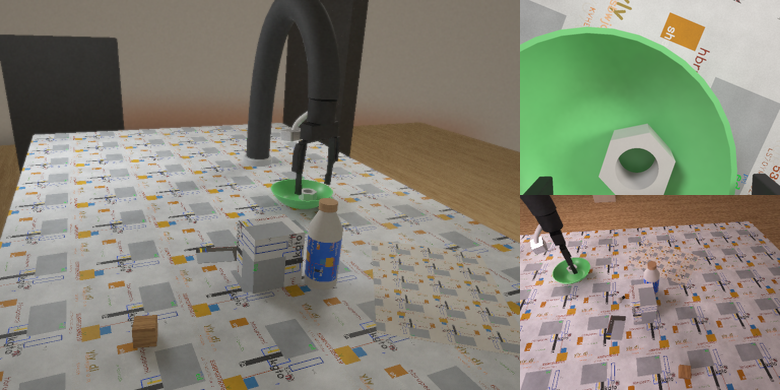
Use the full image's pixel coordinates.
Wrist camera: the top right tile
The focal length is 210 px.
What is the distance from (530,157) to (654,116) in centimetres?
8.6

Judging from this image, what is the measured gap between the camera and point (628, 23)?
0.138 m

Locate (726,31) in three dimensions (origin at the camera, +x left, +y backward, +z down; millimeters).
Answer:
(-50, -143, -44)

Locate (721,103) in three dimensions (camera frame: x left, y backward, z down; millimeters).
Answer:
(-48, -149, 4)

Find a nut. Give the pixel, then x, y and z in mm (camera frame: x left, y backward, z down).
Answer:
[639, 181], at (6, -133, 51)

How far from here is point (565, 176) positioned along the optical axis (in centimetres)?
14.5

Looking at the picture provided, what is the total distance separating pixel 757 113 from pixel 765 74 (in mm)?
27

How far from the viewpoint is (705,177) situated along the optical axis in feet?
0.426

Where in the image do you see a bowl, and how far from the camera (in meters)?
[576,118], 0.140 meters

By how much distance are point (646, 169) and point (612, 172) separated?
0.032m

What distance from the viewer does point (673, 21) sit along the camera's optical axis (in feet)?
0.458

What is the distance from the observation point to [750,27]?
0.143 metres

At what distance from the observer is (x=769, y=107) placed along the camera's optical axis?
15.1 centimetres

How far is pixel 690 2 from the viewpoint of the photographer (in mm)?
139

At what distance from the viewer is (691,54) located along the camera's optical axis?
0.143 m
